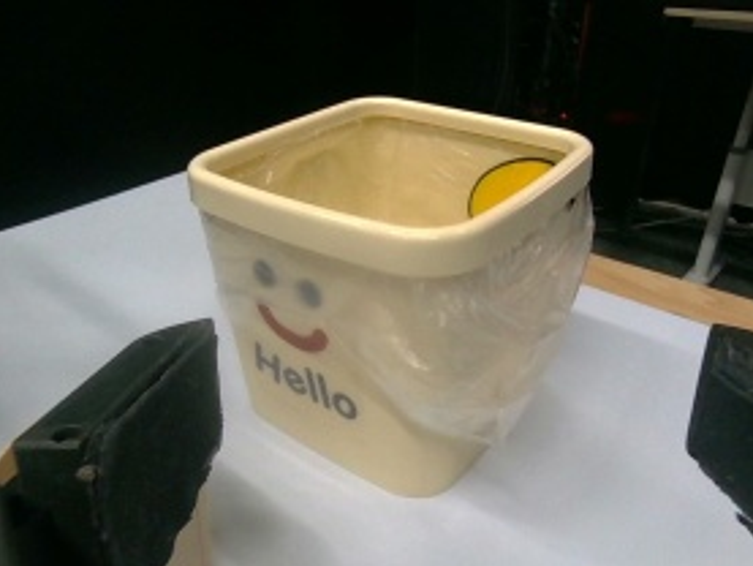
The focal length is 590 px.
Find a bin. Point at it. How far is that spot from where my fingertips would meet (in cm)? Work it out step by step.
Where the fingertips would meet: pixel (442, 360), depth ≈ 11.2 cm
Bin: pixel (403, 319), depth ≈ 22.9 cm
Ahead = object depth − fingertip depth = 22.9 − 11.2 = 11.7 cm
Right of the fingertips ≈ -0.6 cm
Down from the fingertips ≈ -0.9 cm
Distance = √(ahead² + right² + down²) = √(11.7² + (-0.6)² + (-0.9)²) = 11.7 cm
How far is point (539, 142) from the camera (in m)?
0.320
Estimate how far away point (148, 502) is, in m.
0.073
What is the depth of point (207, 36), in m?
1.030
